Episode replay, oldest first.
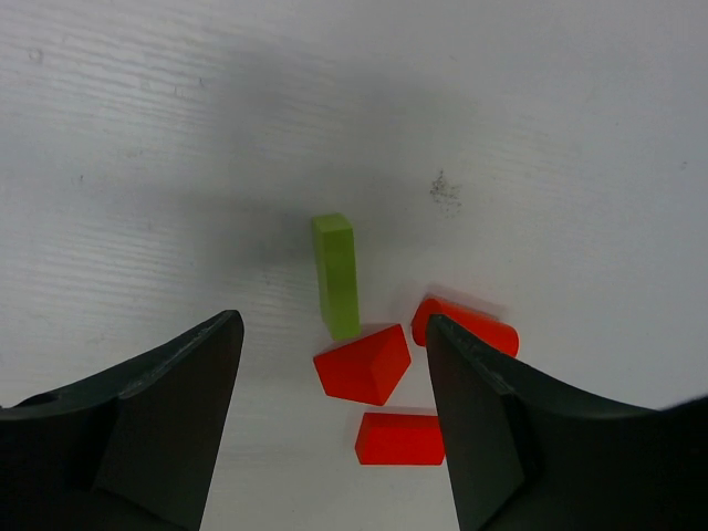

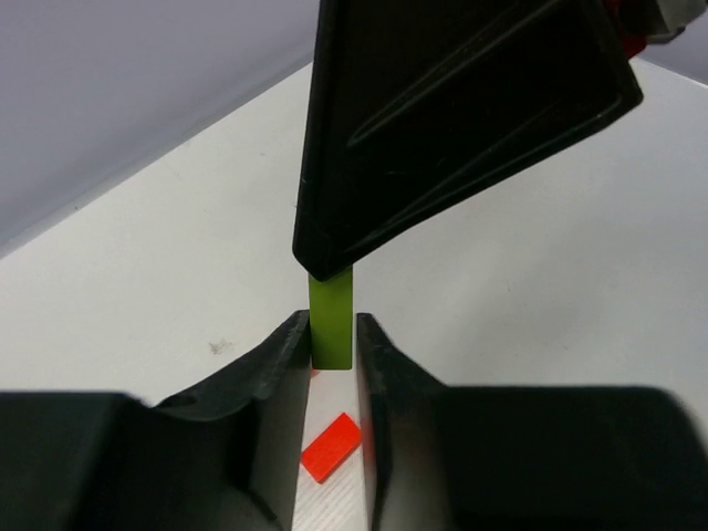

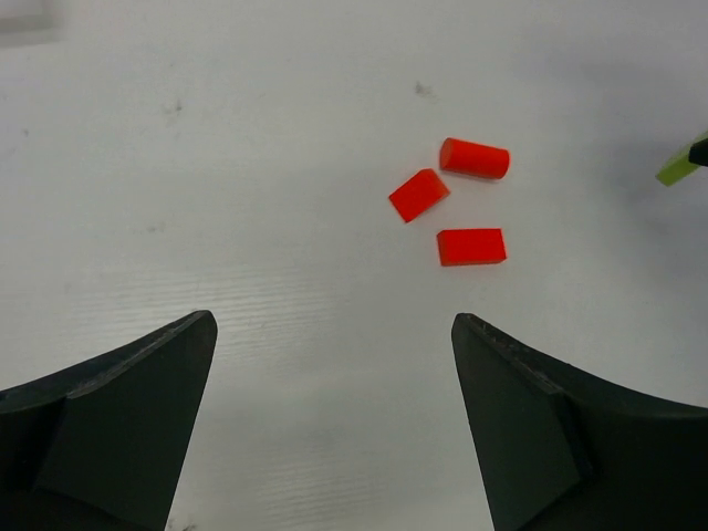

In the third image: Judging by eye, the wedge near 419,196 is 0.33 metres from the camera.
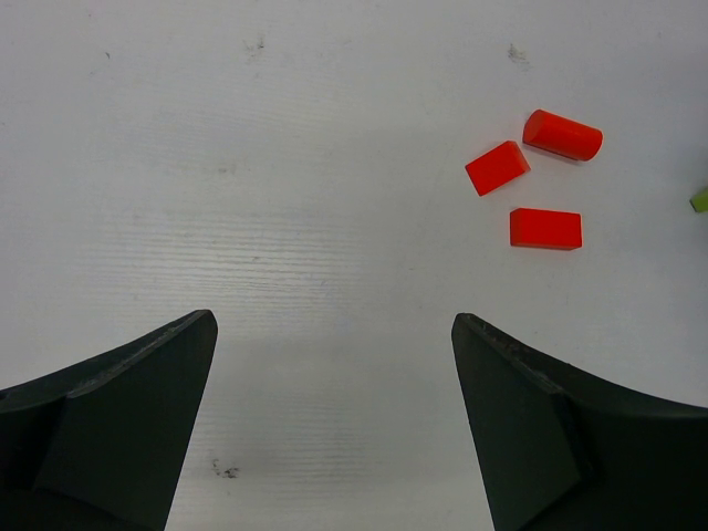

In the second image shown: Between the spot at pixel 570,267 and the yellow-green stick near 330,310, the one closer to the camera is the yellow-green stick near 330,310.
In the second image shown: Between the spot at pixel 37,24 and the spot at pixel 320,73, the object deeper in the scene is the spot at pixel 37,24.
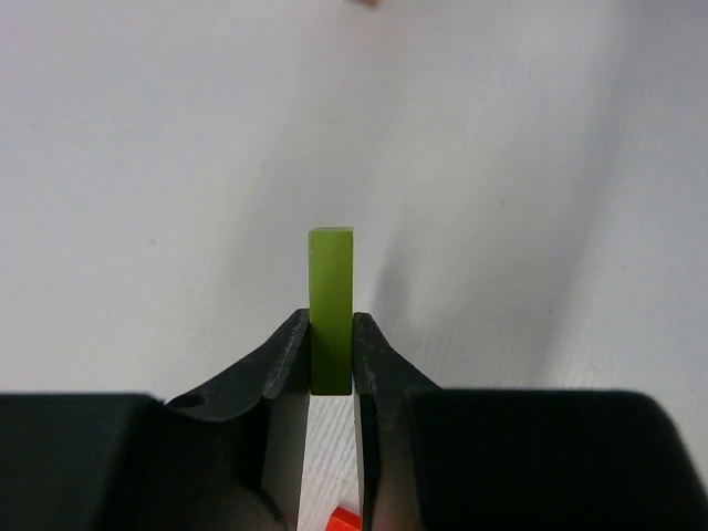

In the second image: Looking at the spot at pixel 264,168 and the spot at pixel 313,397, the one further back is the spot at pixel 264,168.
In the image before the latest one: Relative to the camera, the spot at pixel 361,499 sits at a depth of 0.27 metres.
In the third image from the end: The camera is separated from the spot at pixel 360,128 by 0.34 metres.
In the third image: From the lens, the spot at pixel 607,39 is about 0.44 metres away.
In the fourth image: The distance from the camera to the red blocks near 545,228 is 0.30 metres.
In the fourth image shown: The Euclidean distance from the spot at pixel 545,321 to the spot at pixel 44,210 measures 0.33 metres.
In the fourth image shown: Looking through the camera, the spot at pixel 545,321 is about 0.31 metres away.
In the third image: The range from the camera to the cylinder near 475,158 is 0.33 metres.
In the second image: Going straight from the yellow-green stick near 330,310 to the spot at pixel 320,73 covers 0.07 metres.
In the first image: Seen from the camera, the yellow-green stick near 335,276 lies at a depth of 0.18 metres.
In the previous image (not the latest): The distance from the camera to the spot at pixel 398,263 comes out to 0.29 metres.
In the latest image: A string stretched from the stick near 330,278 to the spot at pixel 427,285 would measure 0.13 metres.
